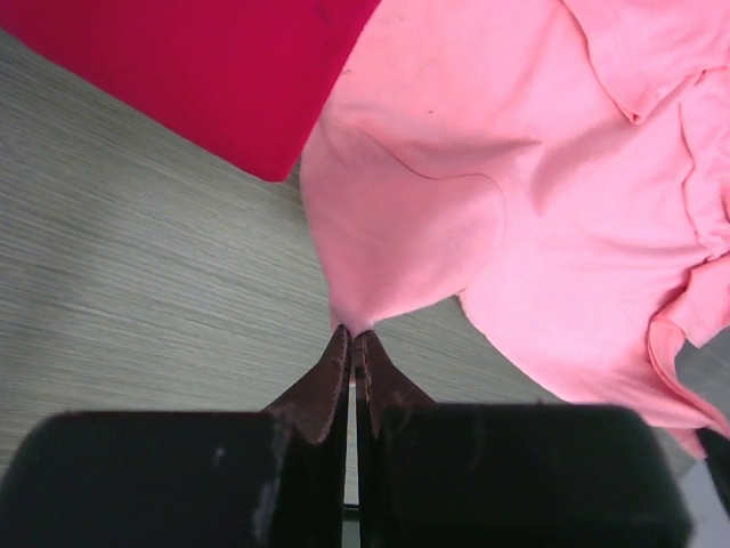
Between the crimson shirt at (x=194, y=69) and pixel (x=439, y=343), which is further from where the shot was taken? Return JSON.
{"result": "pixel (x=439, y=343)"}
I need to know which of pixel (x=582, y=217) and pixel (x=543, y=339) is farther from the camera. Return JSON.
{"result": "pixel (x=543, y=339)"}
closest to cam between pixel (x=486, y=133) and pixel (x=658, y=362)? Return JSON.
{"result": "pixel (x=486, y=133)"}
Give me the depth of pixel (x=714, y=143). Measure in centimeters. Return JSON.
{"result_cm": 35}
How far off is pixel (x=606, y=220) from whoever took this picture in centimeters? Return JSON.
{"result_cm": 34}
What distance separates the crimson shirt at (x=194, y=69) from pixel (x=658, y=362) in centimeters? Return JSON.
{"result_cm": 49}
